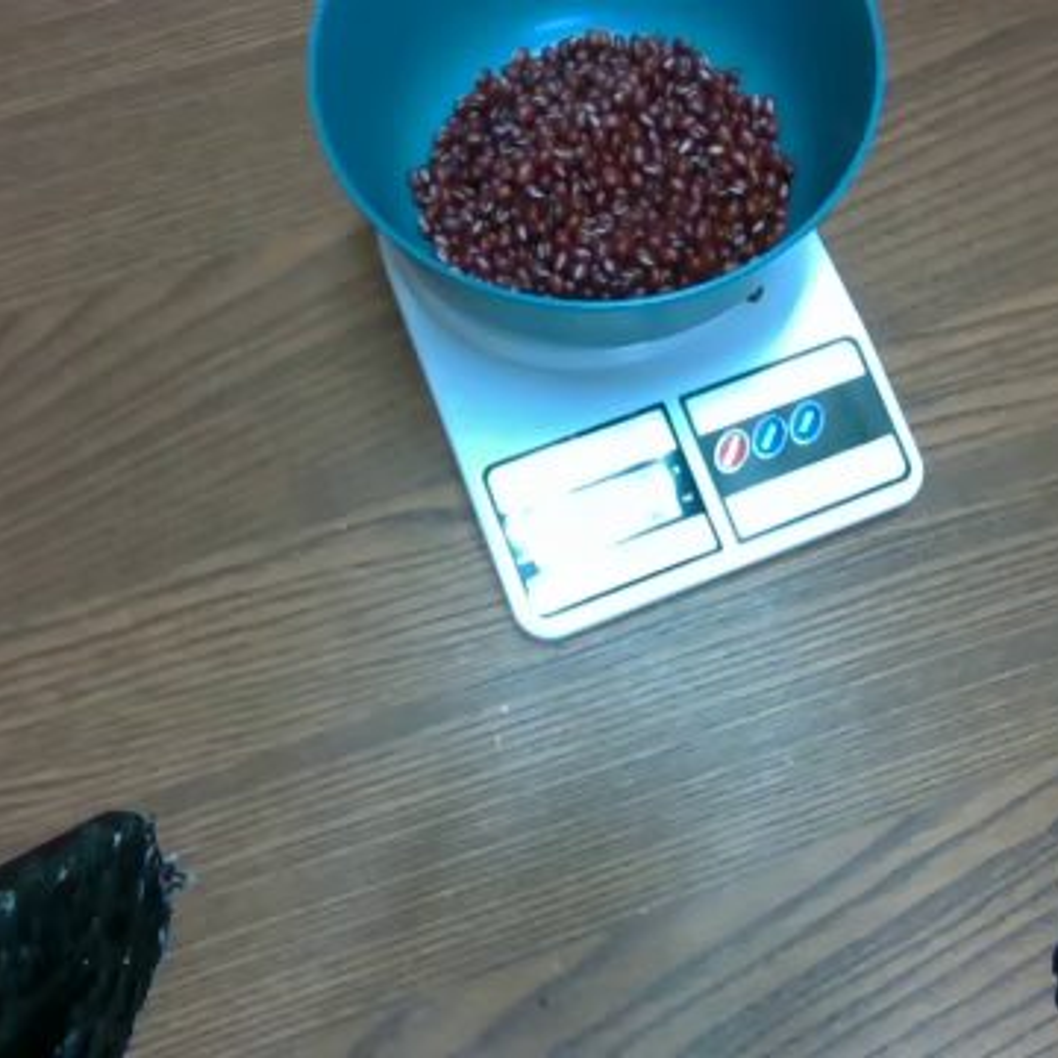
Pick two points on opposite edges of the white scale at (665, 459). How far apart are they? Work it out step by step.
Physical size ≈ 15.1 cm
Opposite edges: (454, 447), (851, 301)
Size in the image = sqrt((851 - 454)^2 + (447 - 301)^2) = 423 px
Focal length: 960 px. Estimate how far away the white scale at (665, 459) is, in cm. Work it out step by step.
Depth = focal length * physical size / size in the image = 960 * 15.1 / 423 = 34.3 cm
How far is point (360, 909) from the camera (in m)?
0.308
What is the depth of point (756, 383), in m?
0.336
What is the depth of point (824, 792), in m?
0.321
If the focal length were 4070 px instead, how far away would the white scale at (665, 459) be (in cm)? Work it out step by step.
Depth = focal length * physical size / size in the image = 4070 * 15.1 / 423 = 145.3 cm
